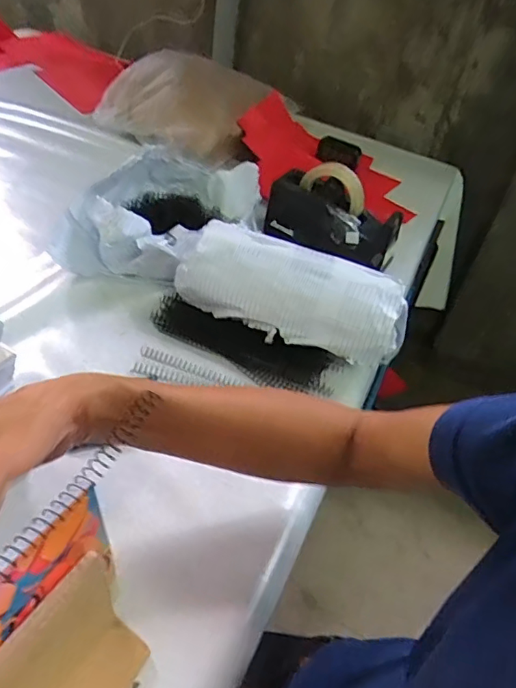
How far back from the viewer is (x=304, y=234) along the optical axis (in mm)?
809

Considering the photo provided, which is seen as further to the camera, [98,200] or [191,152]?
[191,152]

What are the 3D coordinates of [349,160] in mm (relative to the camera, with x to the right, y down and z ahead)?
(205, -412, 1150)

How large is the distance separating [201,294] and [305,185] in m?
0.307

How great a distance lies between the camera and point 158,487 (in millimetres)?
475

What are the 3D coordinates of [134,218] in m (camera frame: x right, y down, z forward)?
(-0.161, -0.163, 0.667)

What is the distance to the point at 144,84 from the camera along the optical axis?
41.00 inches

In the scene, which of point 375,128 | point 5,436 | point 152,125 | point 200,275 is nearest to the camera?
point 5,436

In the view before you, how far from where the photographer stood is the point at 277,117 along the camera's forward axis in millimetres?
1123

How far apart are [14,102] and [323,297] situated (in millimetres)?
917

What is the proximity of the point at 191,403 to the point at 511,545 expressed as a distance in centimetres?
21.2

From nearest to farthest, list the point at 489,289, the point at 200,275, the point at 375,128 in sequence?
the point at 200,275, the point at 375,128, the point at 489,289

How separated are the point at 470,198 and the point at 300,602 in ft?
3.603

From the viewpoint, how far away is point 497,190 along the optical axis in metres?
1.227

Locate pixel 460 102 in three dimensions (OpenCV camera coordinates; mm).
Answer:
(539, -643, 1368)

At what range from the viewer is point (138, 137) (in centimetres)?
101.7

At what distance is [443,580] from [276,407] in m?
1.251

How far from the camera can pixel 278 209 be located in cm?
80.9

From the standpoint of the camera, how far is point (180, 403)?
35.4 cm

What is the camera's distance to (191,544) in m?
0.444

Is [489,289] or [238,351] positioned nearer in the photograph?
[238,351]

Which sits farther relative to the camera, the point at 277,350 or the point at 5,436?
the point at 277,350

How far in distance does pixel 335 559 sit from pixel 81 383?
120.8cm
